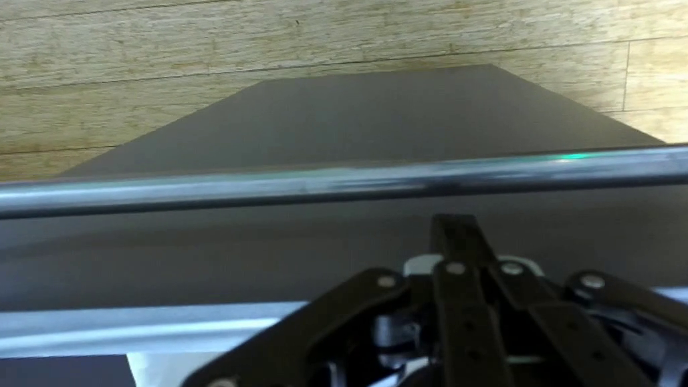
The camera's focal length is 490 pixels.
From the camera's point of view, is the handle near [359, 181] more than 30 centimetres away?
Options: No | Yes
No
From the camera's point of view, is the spot at [257, 325] more than 7.2 centimetres away?
Options: No | Yes
Yes
From the camera's point of view, is the spot at [595, 49] more than 200 centimetres away?
Options: No | Yes
No
